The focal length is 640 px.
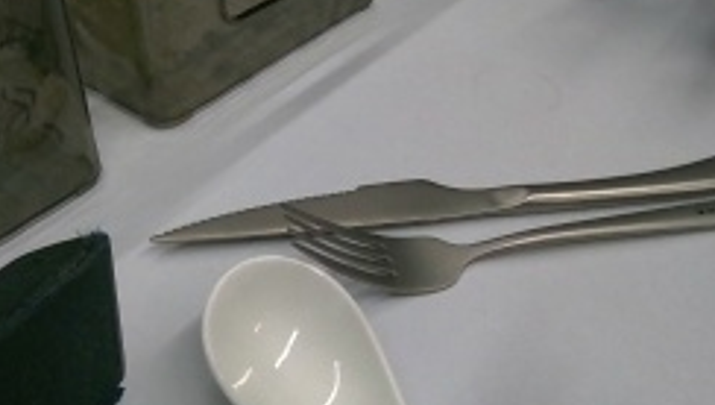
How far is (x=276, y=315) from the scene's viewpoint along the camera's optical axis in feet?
0.564

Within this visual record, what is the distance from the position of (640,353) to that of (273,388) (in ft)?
0.366

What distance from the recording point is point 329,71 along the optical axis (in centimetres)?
28.7

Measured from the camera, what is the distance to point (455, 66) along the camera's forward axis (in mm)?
300

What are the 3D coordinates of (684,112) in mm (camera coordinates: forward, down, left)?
(289, -41, -151)

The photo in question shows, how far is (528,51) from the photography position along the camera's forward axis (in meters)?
0.317

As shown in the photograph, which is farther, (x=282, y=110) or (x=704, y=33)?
(x=704, y=33)

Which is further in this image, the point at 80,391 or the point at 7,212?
the point at 7,212

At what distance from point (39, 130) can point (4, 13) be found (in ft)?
0.124

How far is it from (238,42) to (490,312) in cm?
14.6

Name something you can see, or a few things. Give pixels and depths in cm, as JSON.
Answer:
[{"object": "spoon", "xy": [309, 371], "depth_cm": 16.7}, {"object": "knife", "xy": [441, 203], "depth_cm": 22.5}]

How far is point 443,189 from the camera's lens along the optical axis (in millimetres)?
232

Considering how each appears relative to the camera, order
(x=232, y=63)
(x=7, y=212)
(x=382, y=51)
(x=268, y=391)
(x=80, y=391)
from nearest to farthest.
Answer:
(x=80, y=391)
(x=268, y=391)
(x=7, y=212)
(x=232, y=63)
(x=382, y=51)

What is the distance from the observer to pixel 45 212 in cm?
20.8

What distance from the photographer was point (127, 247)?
0.668 ft

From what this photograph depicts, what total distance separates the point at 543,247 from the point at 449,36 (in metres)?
0.142

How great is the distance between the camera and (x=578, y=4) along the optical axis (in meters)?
0.361

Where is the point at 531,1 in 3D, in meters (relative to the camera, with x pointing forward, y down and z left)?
(0.357, -0.113, -0.098)
